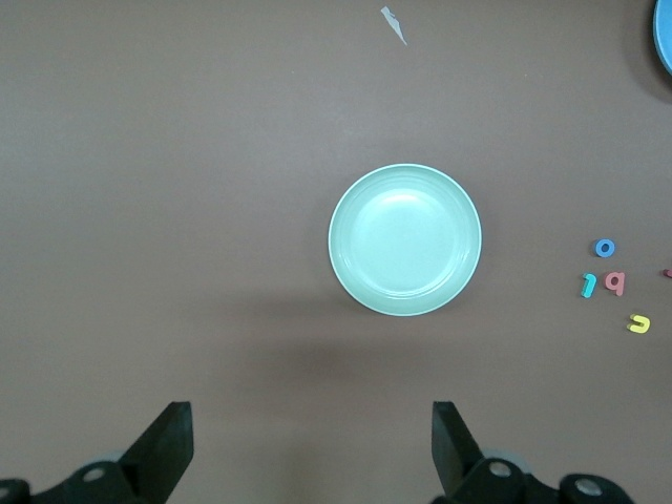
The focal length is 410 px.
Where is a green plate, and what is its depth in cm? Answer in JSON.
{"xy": [404, 230], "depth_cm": 53.9}
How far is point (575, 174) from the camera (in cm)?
53.3
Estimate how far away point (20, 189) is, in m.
0.546
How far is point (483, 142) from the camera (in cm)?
52.9
